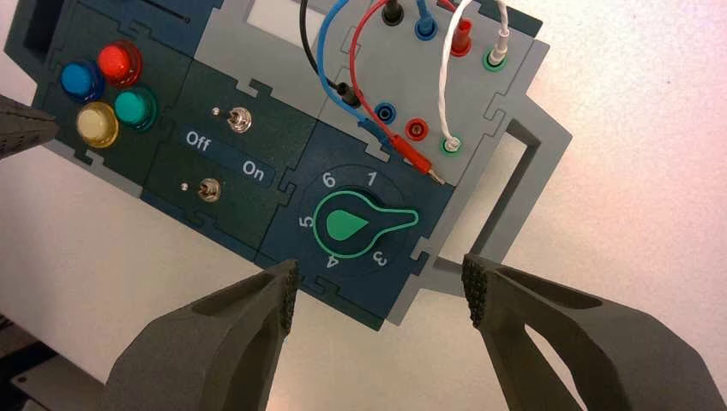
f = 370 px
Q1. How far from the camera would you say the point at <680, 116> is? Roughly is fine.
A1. Approx. 10 in

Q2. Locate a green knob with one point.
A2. <353, 224>

